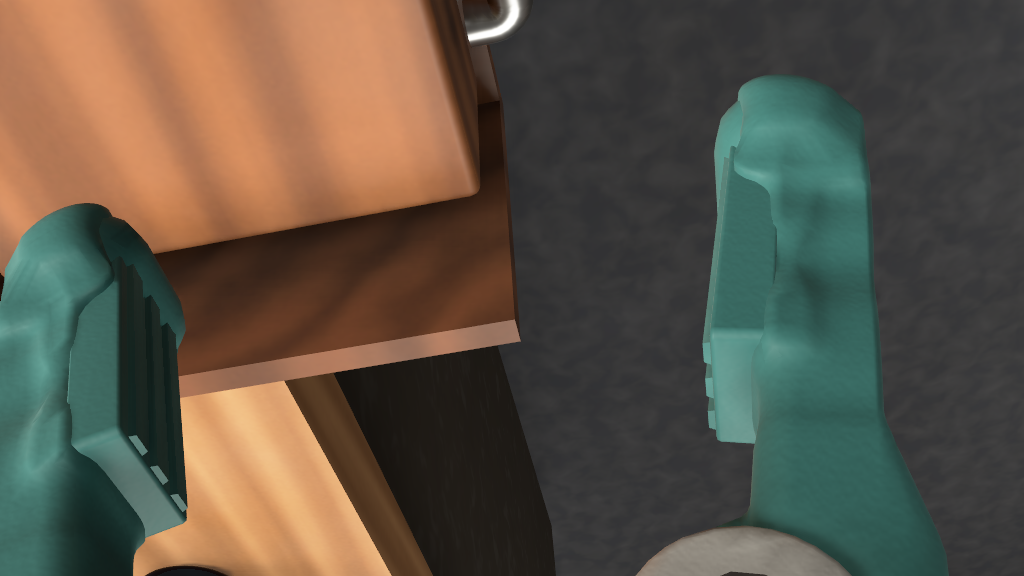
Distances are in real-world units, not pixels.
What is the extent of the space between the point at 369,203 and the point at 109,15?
73 mm

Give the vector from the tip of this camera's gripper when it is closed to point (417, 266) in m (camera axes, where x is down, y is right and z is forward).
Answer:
(0.004, -0.016, 0.134)

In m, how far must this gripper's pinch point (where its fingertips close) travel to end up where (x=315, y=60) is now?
0.11

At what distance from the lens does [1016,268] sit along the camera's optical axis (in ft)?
4.85

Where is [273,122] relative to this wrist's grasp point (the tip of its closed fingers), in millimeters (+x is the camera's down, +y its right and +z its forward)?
(-29, -46, 102)

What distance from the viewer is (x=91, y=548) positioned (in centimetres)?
8.6

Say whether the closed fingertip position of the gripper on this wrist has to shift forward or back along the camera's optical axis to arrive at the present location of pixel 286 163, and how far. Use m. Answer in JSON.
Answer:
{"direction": "forward", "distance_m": 0.110}

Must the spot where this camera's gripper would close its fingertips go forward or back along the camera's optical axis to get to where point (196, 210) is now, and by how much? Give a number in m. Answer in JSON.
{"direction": "forward", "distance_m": 0.119}

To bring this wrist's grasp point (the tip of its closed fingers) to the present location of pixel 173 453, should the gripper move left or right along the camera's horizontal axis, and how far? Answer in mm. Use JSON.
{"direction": "left", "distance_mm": 27}

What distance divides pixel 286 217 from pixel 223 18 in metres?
0.06

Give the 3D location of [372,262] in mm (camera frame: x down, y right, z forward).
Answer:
(-7, -38, 261)

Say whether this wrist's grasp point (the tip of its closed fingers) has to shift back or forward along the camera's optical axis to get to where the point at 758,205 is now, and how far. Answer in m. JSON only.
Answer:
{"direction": "back", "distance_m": 0.024}

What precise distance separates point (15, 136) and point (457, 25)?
11.2 centimetres

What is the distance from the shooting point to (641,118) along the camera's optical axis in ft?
4.11

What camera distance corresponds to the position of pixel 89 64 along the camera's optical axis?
211 mm

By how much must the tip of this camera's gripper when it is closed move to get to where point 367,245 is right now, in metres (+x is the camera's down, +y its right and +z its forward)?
(-0.002, -0.031, 0.145)

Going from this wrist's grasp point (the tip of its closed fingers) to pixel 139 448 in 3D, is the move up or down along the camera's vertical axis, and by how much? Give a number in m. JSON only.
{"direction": "down", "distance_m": 0.026}

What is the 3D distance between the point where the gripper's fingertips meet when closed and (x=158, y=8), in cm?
11.6

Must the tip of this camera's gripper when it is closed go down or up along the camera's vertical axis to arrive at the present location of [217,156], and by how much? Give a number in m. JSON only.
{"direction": "up", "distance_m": 0.022}

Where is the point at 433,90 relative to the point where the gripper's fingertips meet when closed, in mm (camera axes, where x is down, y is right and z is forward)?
(-36, -8, 98)
